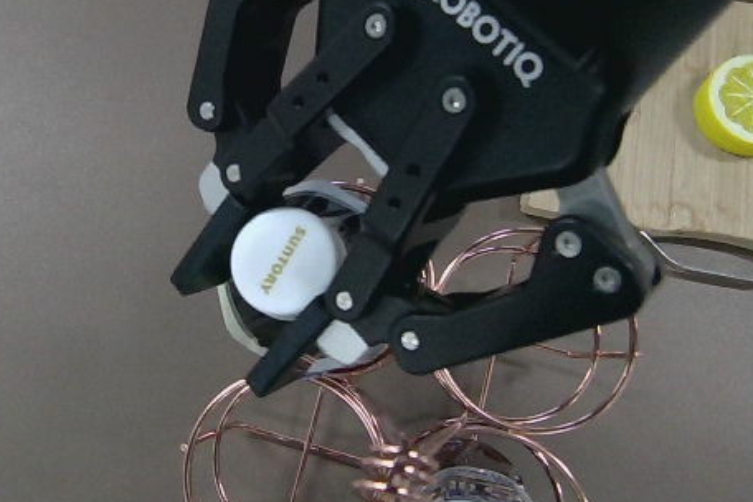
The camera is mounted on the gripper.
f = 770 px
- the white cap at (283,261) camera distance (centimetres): 20.9
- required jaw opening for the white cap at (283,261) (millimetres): 29
